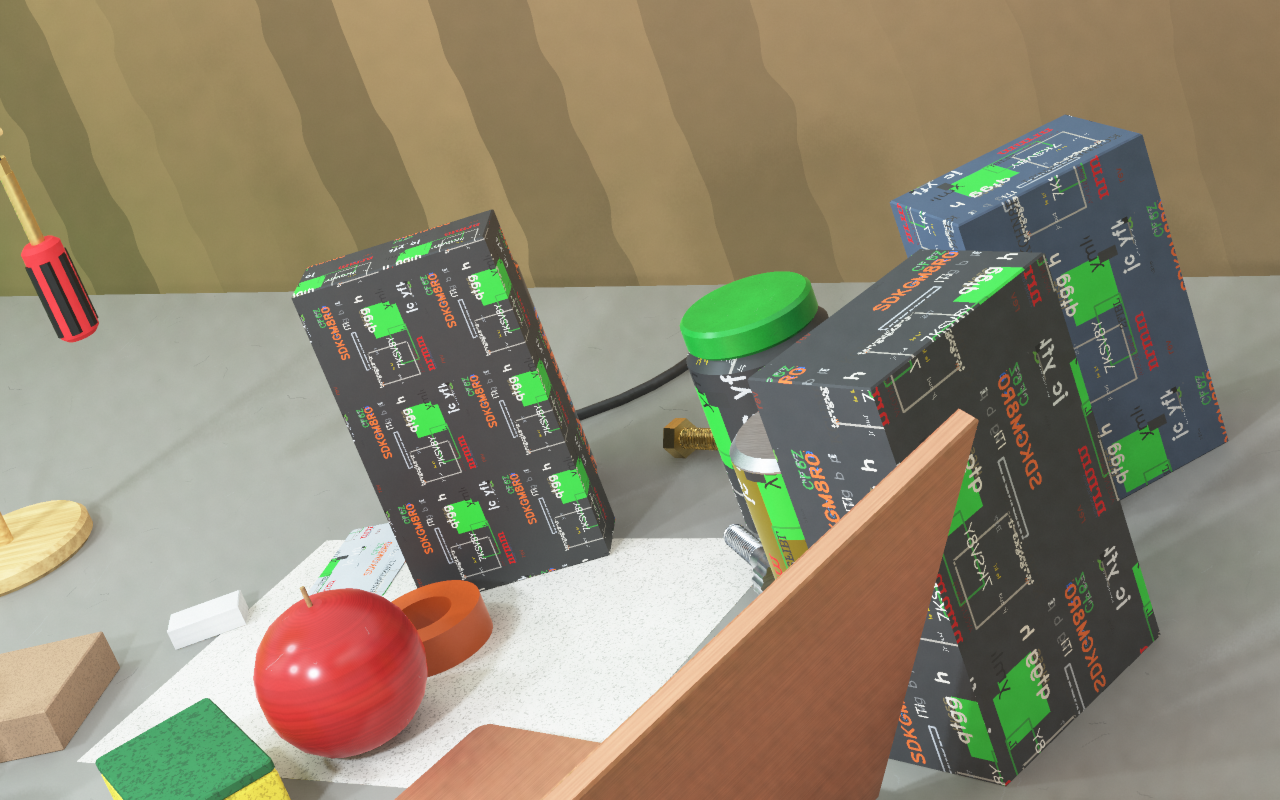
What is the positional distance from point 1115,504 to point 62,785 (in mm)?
559

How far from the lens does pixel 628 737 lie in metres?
0.707

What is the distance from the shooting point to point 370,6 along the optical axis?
5.853 feet

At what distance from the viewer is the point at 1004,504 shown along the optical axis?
3.072 ft

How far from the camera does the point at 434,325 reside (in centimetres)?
120.4

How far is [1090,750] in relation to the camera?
3.123 feet

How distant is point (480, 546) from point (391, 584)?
0.080 m

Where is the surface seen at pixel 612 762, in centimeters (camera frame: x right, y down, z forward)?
(-0.8, 10.3, 70.0)

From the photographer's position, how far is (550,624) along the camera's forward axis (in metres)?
1.205

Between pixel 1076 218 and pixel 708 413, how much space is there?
20.9 cm

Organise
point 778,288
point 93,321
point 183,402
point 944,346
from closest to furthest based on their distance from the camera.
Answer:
point 944,346
point 778,288
point 93,321
point 183,402

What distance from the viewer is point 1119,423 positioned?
111.0 centimetres

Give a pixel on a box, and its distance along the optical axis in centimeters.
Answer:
[1021,512], 94.3 centimeters

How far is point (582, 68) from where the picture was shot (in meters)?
1.679

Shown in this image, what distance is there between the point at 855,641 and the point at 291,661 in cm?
36.7

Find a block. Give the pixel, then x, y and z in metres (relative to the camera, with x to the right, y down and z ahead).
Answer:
(208, 620), at (-0.232, 0.118, 1.324)

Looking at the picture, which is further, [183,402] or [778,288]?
[183,402]

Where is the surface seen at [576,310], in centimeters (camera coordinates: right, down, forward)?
(-4.1, -5.8, 159.4)
